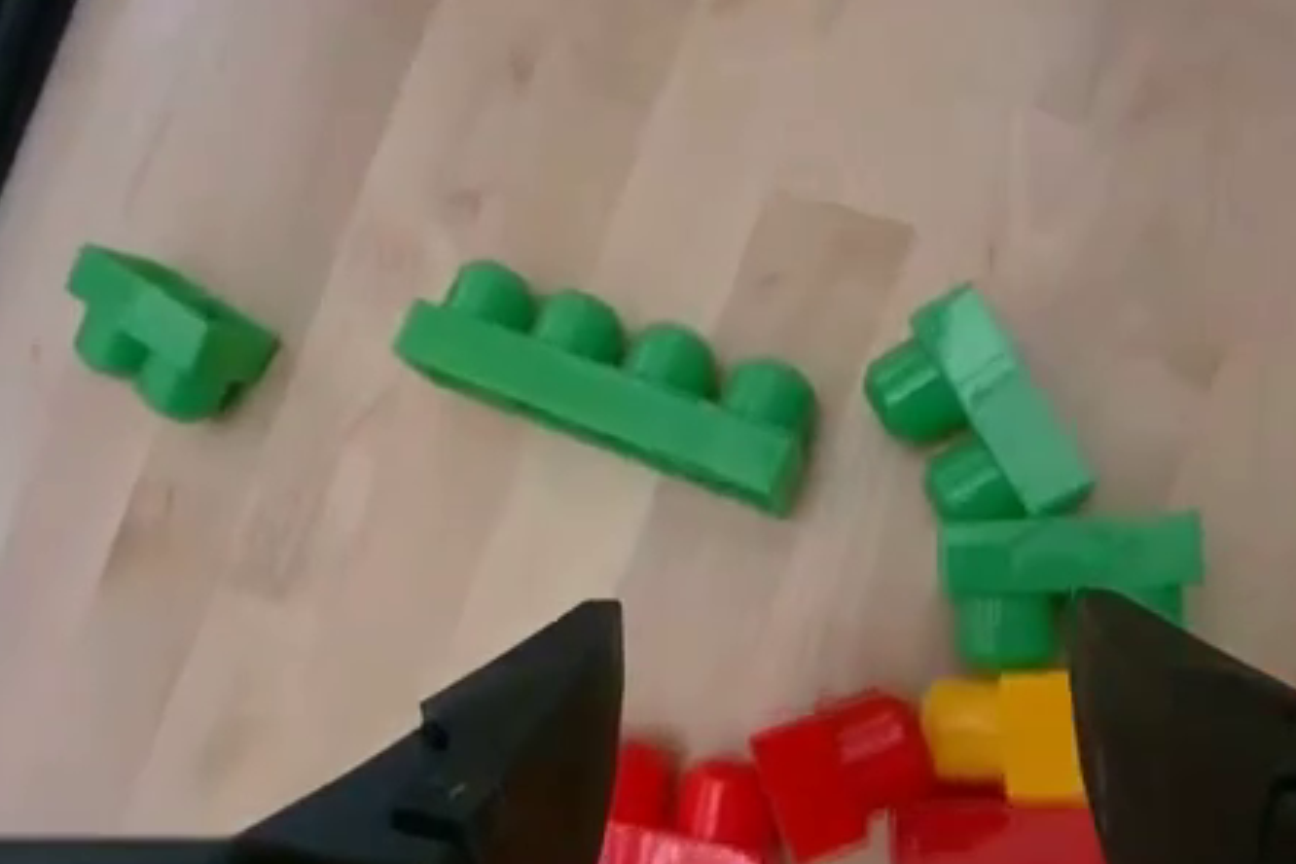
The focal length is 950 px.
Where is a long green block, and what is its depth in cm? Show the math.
Pixel: (1020, 556)
Edges: (941, 563), (1200, 551)
Apparent span = sqrt((1200 - 941)^2 + (563 - 551)^2) = 259 px
Physical span: about 6.3 cm
Distance from the camera = focal length * physical span / apparent span = 950 * 6.3 / 259 = 23.1 cm
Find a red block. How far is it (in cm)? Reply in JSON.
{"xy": [687, 853], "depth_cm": 25.4}
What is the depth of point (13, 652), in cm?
34.8
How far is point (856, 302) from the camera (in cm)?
29.3
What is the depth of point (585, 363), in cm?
27.6
